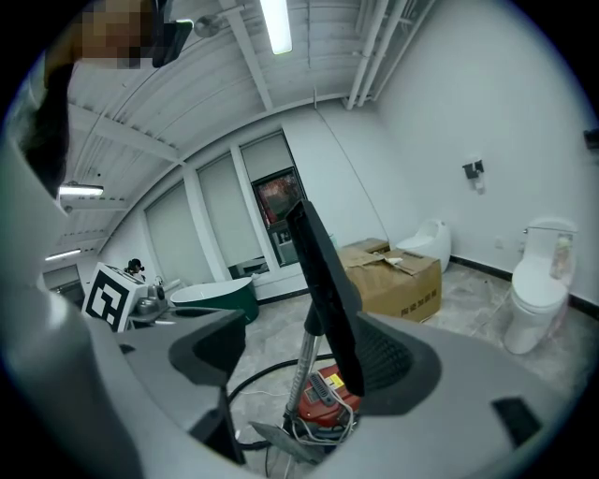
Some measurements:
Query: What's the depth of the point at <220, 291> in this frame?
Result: 1.78 m.
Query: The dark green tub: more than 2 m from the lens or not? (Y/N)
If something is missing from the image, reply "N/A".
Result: N.
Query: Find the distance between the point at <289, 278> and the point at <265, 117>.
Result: 2.46 m.
